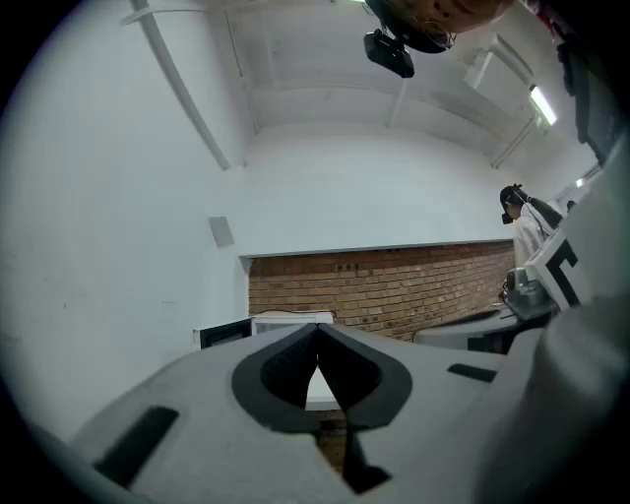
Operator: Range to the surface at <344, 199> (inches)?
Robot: Roughly 44.8 inches
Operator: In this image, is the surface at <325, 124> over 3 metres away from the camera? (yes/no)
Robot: No
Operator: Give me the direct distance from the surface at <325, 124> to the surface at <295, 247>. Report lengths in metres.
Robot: Roughly 1.641 metres
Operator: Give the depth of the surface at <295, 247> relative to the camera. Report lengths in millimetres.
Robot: Roughly 1038 millimetres
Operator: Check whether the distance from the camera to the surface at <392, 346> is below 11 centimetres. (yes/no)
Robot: Yes
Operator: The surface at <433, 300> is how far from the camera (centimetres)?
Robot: Roughly 101.4 centimetres
